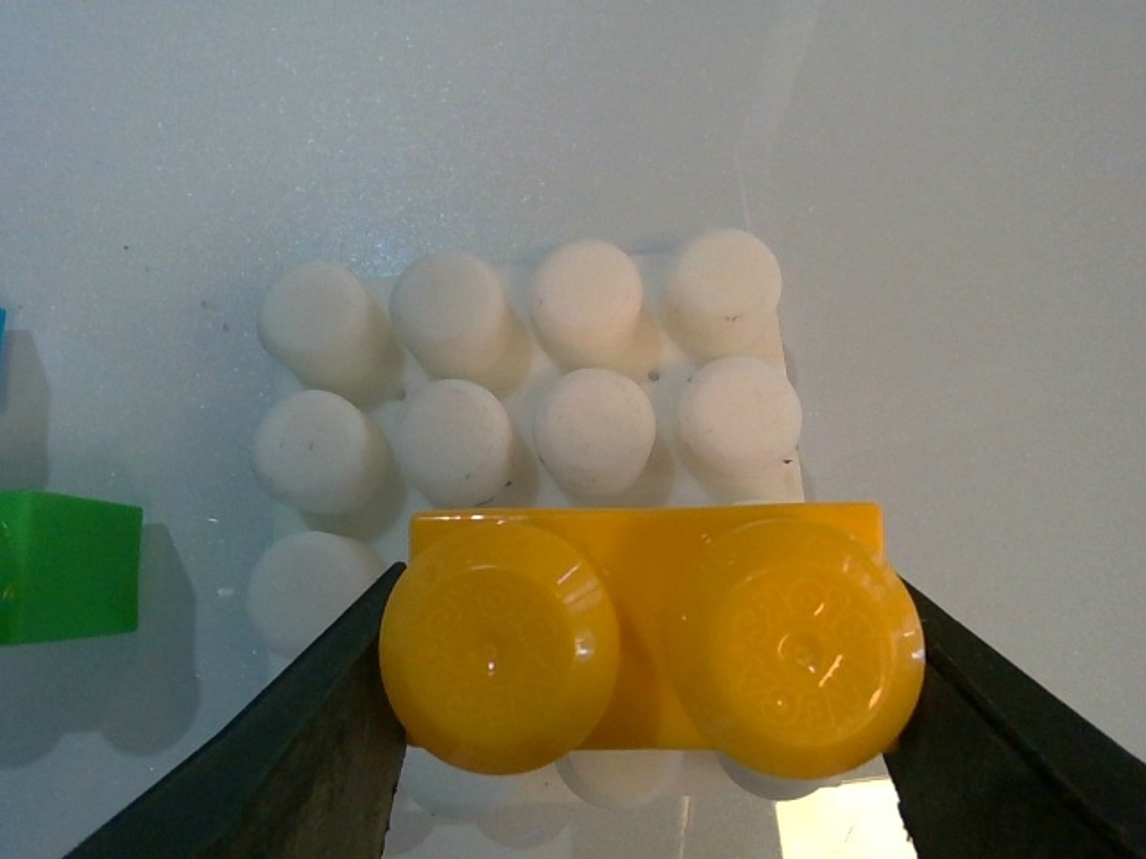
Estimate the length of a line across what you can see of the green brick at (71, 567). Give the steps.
Physical size ~ 3.0 cm
Opposite edges: (71, 496), (71, 639)
Size in the image = 639 - 496 = 143 px
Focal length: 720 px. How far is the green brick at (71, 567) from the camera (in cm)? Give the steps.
Depth = focal length * physical size / size in the image = 720 * 3.0 / 143 = 15.1 cm
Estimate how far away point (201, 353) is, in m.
0.19
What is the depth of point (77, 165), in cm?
20.8
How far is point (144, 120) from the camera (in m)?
0.21
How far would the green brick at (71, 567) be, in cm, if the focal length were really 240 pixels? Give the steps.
Depth = focal length * physical size / size in the image = 240 * 3.0 / 143 = 5.0 cm
